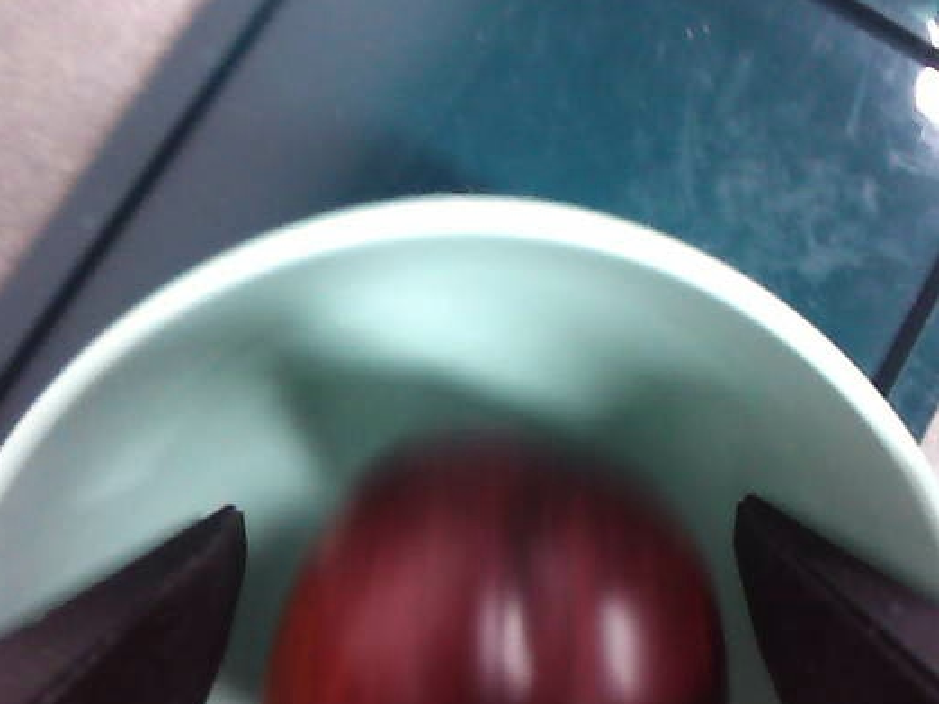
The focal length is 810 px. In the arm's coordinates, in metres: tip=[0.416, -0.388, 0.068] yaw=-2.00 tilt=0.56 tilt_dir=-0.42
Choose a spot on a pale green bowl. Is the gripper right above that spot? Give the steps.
Pale green bowl: at (447, 319)
Where the gripper would land: (500, 525)
Error right in the picture ~ -0.009 m
Error up in the picture ~ 0.033 m
Picture right, in the arm's axes = (cos(yaw), sin(yaw)) = (cos(-2.00), sin(-2.00)) = (-0.416, -0.909)
Picture up, in the arm's axes = (-sin(yaw), cos(yaw)) = (0.909, -0.416)
Move = error right * picture right + error up * picture up = -0.009 * (-0.416, -0.909) + 0.033 * (0.909, -0.416) = (0.034, -0.006) m
Target = tip + move = (0.416, -0.388) + (0.034, -0.006) = (0.450, -0.394) m
Distance to move = sqrt(0.034**2 + (-0.006)**2) = 0.035 m
Lined up (within 0.02 m)? 0.035 >= 0.02, so no
